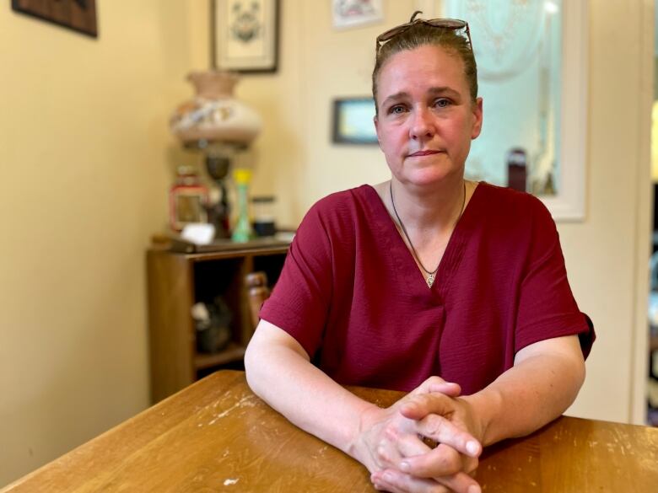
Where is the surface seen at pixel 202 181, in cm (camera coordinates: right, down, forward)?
(-54, -28, 235)

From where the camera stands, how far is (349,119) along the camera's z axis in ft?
7.62

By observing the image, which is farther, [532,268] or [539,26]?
[539,26]

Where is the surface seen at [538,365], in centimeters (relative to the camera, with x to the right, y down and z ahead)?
(34, 19, 90)

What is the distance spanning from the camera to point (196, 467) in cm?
73

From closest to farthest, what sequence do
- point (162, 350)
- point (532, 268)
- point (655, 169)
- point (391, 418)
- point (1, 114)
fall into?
point (391, 418) → point (532, 268) → point (1, 114) → point (162, 350) → point (655, 169)

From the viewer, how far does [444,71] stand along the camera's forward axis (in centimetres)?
103

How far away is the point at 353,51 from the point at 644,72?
3.57 feet

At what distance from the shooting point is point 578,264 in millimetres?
2105

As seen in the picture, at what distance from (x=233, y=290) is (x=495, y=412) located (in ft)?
4.84

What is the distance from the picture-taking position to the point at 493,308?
106 cm

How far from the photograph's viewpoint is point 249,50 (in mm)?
2416

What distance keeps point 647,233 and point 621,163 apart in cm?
28

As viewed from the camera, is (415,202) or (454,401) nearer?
(454,401)

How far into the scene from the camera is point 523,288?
41.0 inches

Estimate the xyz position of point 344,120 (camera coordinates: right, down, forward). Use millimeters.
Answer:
(66, -529, 2330)

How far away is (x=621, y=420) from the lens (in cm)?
213

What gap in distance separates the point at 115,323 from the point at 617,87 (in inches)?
80.1

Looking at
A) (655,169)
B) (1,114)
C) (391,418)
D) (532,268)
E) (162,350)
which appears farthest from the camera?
(655,169)

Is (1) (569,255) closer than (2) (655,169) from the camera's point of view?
Yes

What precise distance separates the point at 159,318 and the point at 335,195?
117 centimetres

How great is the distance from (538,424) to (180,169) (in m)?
1.74

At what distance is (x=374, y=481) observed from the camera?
68cm
